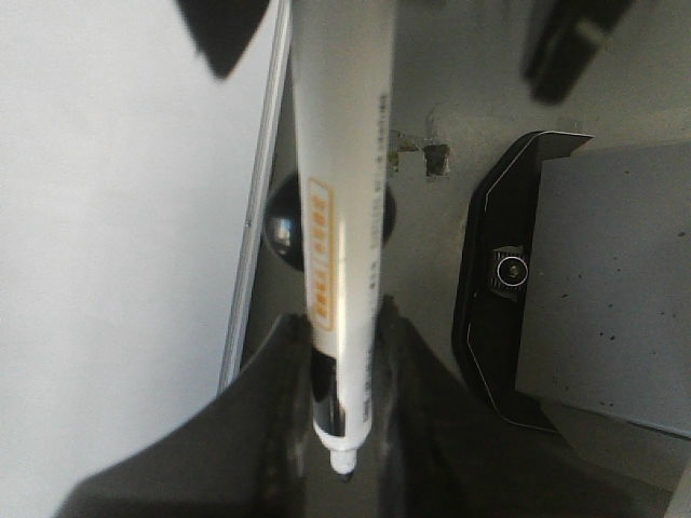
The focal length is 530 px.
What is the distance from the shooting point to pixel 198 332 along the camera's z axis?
0.387 metres

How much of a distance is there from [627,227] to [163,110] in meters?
0.526

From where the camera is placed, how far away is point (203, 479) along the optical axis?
0.191 feet

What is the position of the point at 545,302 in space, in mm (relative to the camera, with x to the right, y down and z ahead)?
(290, 99, 773)

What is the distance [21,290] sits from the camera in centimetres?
29.3

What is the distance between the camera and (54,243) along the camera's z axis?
305mm

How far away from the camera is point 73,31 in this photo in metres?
0.304

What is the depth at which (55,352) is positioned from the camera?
12.21 inches

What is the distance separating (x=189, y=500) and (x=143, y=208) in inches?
12.47

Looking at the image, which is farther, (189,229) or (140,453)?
(189,229)

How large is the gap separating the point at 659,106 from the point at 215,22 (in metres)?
1.153

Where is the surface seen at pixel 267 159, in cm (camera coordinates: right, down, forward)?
(-6.4, -6.1, 42.7)

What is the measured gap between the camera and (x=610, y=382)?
1.985 feet

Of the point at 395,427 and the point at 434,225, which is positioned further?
the point at 434,225

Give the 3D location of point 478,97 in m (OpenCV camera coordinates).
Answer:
(0.264, -0.274, 1.059)

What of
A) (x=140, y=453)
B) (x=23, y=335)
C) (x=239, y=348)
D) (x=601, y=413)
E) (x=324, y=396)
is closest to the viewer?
(x=140, y=453)

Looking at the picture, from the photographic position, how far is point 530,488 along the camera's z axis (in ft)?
0.200

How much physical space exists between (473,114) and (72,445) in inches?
36.30

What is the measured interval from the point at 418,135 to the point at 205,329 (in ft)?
2.516

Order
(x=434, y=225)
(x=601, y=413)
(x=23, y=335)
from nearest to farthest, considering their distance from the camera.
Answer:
(x=23, y=335) → (x=601, y=413) → (x=434, y=225)

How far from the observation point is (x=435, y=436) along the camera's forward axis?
7.3 centimetres

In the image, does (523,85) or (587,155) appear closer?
(587,155)

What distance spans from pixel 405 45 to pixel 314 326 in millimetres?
1060
